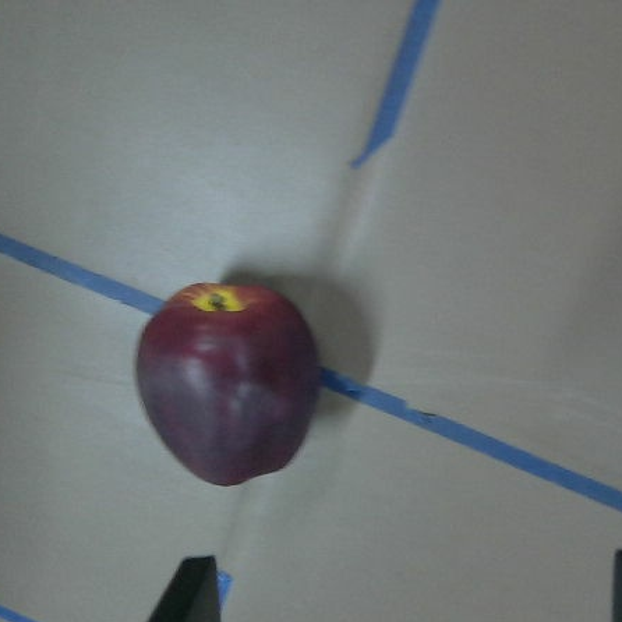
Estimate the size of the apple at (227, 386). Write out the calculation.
Actual span ~ 8.5 cm
Edge pixels: (227, 285), (227, 484)
Apparent span = 484 - 285 = 199 px
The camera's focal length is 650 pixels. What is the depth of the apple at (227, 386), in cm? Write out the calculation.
Distance from the camera = focal length * actual span / apparent span = 650 * 8.5 / 199 = 27.8 cm
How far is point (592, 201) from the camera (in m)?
0.267
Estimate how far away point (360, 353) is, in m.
0.307
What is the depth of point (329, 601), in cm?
35.5
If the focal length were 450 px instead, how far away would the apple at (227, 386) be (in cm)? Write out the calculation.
Distance from the camera = focal length * actual span / apparent span = 450 * 8.5 / 199 = 19.2 cm
